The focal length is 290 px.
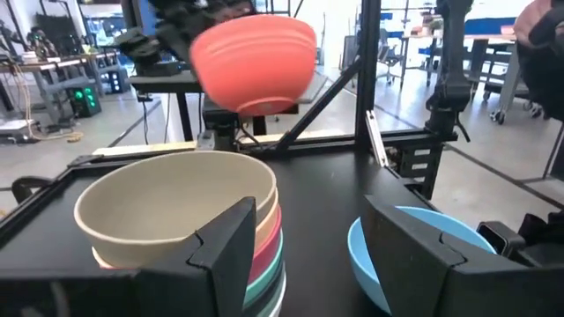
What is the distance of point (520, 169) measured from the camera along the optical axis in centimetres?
229.8

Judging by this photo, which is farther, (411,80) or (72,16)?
(411,80)

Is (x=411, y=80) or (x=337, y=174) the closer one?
(x=337, y=174)

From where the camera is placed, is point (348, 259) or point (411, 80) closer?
point (348, 259)

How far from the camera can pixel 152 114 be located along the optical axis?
4.02 m

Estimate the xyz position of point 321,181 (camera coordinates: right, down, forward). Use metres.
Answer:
(0.077, 0.043, 0.598)

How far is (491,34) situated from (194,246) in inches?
179.53

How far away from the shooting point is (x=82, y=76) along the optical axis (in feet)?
14.56

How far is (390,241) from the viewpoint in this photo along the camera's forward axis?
0.08m

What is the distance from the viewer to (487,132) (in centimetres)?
310.1

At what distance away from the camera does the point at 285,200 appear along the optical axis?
539mm

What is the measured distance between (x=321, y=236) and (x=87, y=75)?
5.44 m

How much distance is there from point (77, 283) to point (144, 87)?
1313 millimetres

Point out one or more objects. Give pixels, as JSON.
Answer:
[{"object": "red bowl", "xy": [254, 64]}]

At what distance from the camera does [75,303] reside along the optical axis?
36 millimetres

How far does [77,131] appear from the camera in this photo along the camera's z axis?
12.188ft

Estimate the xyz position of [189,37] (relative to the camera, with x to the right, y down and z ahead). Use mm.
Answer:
(-116, -150, 344)

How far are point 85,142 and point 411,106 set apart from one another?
13.181ft
